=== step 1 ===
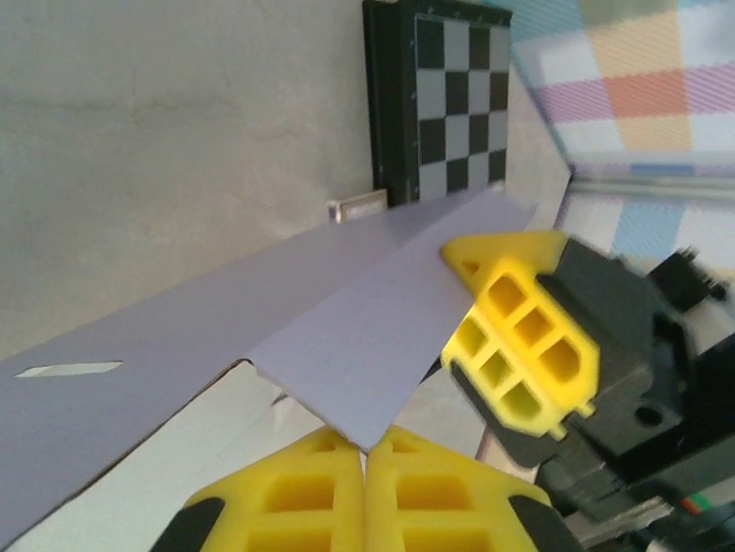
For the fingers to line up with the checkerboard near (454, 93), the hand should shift 0.087 m to the right.
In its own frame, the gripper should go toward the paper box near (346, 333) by 0.004 m to the left and 0.014 m up.
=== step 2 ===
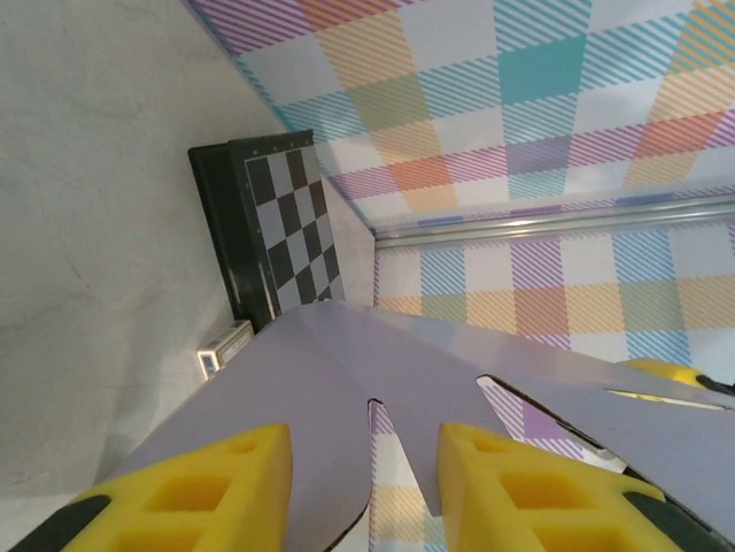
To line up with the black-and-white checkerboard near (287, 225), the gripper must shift left.
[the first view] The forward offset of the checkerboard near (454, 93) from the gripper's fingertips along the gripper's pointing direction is 0.382 m.
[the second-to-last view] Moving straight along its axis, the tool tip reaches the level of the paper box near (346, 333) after 0.022 m.
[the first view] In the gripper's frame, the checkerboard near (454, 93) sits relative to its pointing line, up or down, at 0.043 m up.
